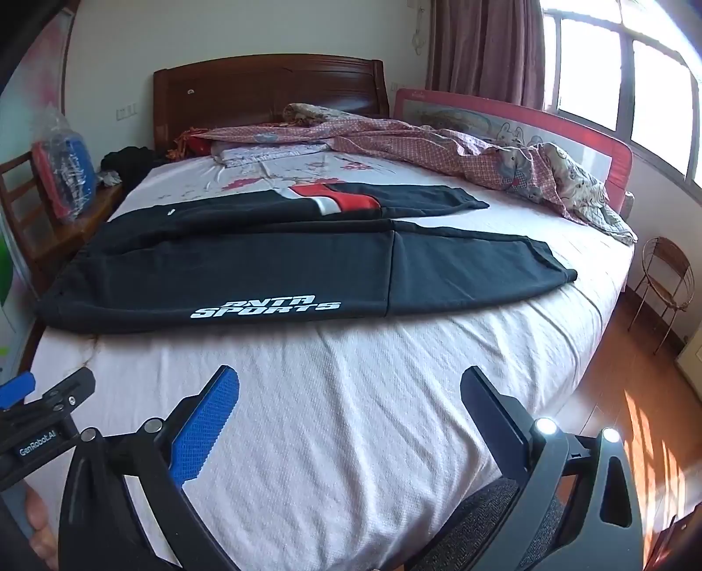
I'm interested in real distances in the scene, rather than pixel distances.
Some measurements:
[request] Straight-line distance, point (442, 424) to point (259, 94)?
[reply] 208.4 cm
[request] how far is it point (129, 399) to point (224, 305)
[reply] 13.9 cm
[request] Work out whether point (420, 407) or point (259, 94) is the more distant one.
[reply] Point (259, 94)
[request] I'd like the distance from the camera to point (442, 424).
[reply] 19.3 cm
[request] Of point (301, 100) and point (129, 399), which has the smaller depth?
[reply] Point (129, 399)
